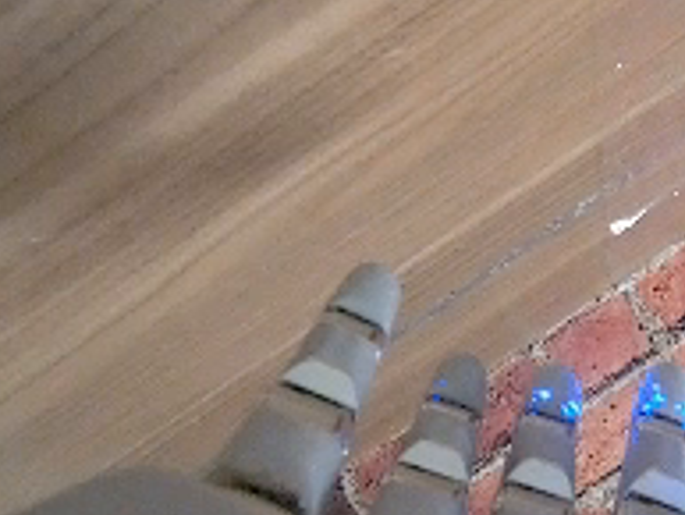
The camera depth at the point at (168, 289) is 28.9 centimetres.
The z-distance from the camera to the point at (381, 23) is 22.5 centimetres.
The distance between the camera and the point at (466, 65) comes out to 25.9 centimetres.
